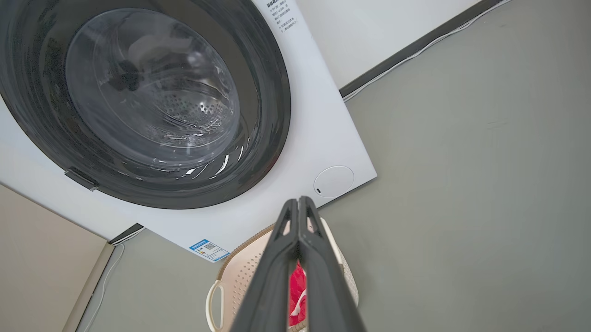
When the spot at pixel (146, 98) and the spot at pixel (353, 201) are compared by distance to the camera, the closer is the spot at pixel (146, 98).
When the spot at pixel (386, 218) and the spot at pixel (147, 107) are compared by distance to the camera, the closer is the spot at pixel (147, 107).
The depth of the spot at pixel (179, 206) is 56.3 centimetres.
